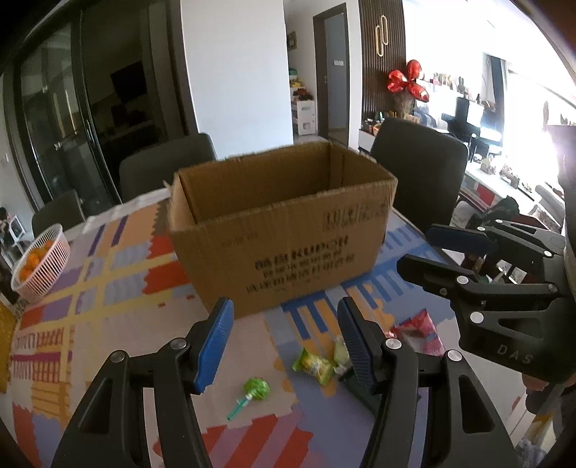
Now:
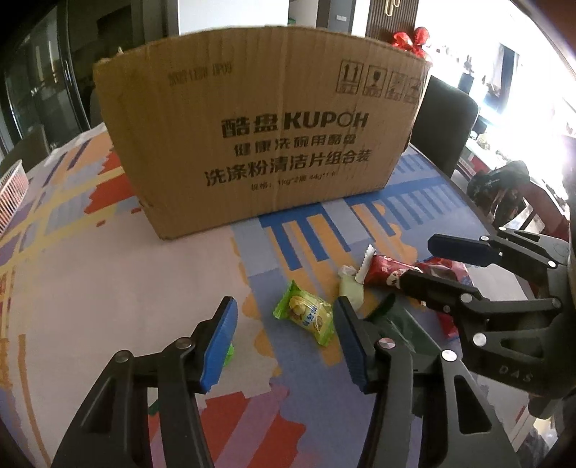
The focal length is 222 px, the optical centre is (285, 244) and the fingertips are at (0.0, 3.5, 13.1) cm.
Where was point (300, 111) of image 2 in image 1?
[301, 248]
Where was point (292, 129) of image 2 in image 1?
[297, 258]
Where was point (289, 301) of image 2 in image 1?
[301, 360]
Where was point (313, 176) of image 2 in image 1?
[315, 277]
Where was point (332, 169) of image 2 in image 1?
[327, 271]
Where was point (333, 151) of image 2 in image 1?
[326, 262]
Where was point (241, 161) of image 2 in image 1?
[267, 279]
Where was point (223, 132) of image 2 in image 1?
[256, 267]
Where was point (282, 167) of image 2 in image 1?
[294, 278]
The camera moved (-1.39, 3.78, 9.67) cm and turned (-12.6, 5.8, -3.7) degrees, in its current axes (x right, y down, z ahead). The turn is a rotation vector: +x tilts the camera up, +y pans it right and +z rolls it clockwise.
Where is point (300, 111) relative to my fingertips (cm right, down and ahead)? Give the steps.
Match in image 1: (301, 248)
Lens distortion: too large to triangulate
Depth by eye ≈ 11.8 cm
Right of the camera ≈ 0.9 cm
Down from the camera ≈ -8.2 cm
Offset = (right, down, depth) - fingertips = (0.9, -8.2, 11.8) - (0.0, 3.5, 13.1) = (0.9, -11.7, -1.3) cm
If I closed now, would that point be between the fingertips? no
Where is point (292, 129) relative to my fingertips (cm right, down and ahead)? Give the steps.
Match in image 1: (297, 258)
Lens distortion: too large to triangulate
Depth by eye ≈ 12.7 cm
Right of the camera ≈ 0.5 cm
Down from the camera ≈ -7.4 cm
Offset = (right, down, depth) - fingertips = (0.5, -7.4, 12.7) - (0.0, 3.5, 13.1) = (0.5, -10.9, -0.4) cm
If I closed now, would that point be between the fingertips? no
